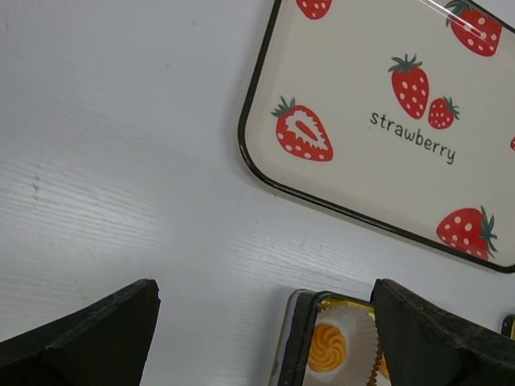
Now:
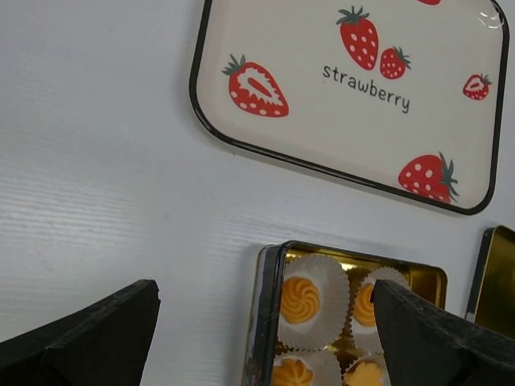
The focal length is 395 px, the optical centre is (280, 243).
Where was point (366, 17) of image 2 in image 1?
[419, 66]
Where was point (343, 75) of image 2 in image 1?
[390, 123]
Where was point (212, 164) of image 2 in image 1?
[252, 204]
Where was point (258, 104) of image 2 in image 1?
[303, 147]
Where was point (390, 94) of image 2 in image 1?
[436, 145]
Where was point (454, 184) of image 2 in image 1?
[493, 239]
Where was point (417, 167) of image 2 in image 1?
[457, 220]
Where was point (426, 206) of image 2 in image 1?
[463, 261]
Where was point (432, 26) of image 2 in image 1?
[484, 78]
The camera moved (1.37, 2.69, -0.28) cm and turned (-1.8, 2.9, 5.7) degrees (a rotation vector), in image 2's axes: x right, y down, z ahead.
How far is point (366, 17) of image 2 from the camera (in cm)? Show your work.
In image 1: (419, 66)
Lens distortion: small
Corrected for the turn = (419, 66) rotated by (1.8, -2.9, -5.7) degrees = (380, 42)
Parallax in y = 42 − 17 = 25 px
Pixels from centre = 42 − 243 = -201 px
Depth = (focal length × move down − pixels from centre × move ahead) / parallax = (395 × 2.69 − (-201) × (-0.28)) / 25 = (1062.55 − 56.28) / 25 = 1006.27 / 25 = 40.3 cm
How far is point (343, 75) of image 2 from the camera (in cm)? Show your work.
In image 1: (390, 123)
Lens distortion: small
Corrected for the turn = (390, 123) rotated by (1.8, -2.9, -5.7) degrees = (357, 101)
Parallax in y = 101 − 75 = 26 px
Pixels from centre = 101 − 243 = -142 px
Depth = (focal length × move down − pixels from centre × move ahead) / parallax = (395 × 2.69 − (-142) × (-0.28)) / 26 = (1062.55 − 39.76) / 26 = 1022.79 / 26 = 39.3 cm
